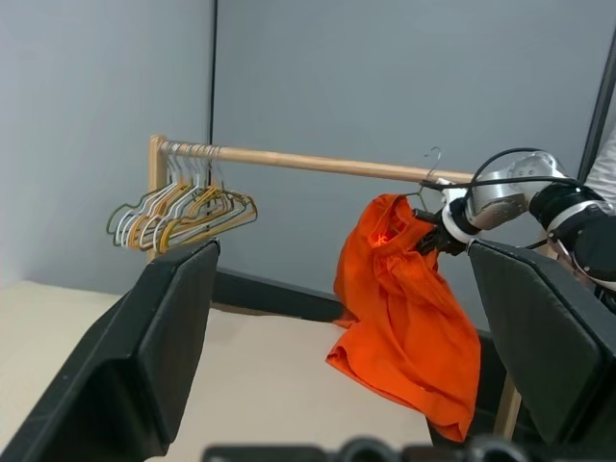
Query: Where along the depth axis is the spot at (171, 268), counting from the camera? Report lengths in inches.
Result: 3.1 inches
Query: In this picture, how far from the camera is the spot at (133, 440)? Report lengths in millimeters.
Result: 67 millimeters
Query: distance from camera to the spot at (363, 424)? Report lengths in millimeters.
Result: 463 millimeters
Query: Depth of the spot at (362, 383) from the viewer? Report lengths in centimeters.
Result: 54.7 centimeters
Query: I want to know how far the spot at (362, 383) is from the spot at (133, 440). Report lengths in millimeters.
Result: 526 millimeters
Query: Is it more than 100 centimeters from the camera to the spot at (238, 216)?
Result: no
